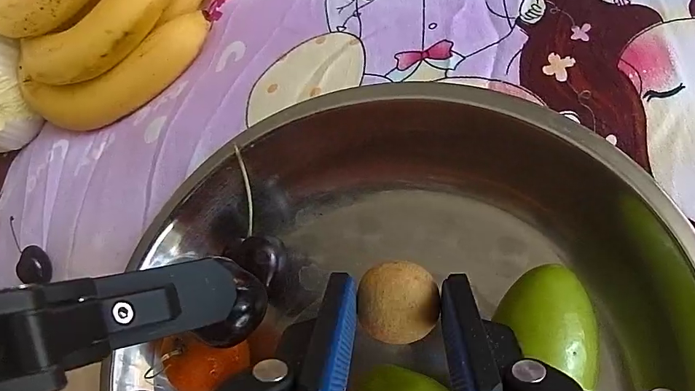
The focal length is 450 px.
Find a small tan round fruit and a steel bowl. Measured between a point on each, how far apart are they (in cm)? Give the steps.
Small tan round fruit: pixel (397, 303), depth ≈ 11.7 cm
Steel bowl: pixel (639, 231), depth ≈ 12.2 cm
Gap in the image plane ≈ 7.7 cm
Depth gap = 12.2 - 11.7 = 0.5 cm
Total distance = √(gap in the image plane² + depth gap²) = √(7.7² + 0.5²) = 7.7 cm
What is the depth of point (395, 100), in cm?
15.8
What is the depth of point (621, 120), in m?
0.154
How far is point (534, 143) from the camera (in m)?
0.142
